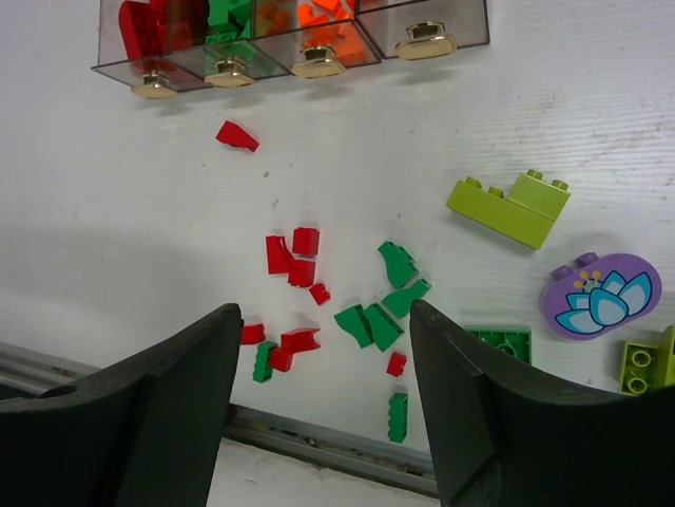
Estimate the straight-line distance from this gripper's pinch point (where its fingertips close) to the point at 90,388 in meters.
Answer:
0.08

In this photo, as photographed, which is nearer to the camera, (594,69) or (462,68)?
(594,69)

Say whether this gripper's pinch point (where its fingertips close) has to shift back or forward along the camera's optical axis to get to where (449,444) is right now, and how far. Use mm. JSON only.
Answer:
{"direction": "back", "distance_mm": 52}

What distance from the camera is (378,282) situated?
32.3 centimetres

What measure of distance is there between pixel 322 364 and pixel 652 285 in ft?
0.76

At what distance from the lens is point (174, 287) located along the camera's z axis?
0.40 m

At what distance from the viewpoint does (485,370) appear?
0.08m

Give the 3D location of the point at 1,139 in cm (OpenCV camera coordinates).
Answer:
(-41.7, -14.4, 50.8)

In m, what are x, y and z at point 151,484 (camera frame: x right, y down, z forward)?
(-0.036, 0.043, 0.078)

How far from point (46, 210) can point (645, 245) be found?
0.57 m

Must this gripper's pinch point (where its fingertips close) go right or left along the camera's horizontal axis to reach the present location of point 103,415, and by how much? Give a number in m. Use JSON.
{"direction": "left", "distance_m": 0.031}

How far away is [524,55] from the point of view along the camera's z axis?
0.28 metres

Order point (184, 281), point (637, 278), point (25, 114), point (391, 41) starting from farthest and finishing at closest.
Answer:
point (25, 114), point (184, 281), point (391, 41), point (637, 278)

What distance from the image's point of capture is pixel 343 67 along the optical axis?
328mm

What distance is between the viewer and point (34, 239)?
48.6 centimetres

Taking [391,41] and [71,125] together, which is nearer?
[391,41]

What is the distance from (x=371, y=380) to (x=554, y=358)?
131 mm

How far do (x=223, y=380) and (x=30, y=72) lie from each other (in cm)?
55.1

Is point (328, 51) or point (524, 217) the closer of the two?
point (524, 217)

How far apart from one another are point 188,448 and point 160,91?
352 millimetres

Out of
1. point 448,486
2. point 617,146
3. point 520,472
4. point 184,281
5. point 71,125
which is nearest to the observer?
point 520,472

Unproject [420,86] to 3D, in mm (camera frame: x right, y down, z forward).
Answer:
(60, -127, 310)

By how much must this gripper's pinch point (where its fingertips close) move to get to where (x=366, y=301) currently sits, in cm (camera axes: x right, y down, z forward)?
(2.6, 1.6, 17.8)

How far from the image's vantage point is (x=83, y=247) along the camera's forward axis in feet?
1.49

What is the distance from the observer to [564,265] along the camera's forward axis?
259 millimetres

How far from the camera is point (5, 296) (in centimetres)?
50.7

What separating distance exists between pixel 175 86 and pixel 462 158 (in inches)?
10.48
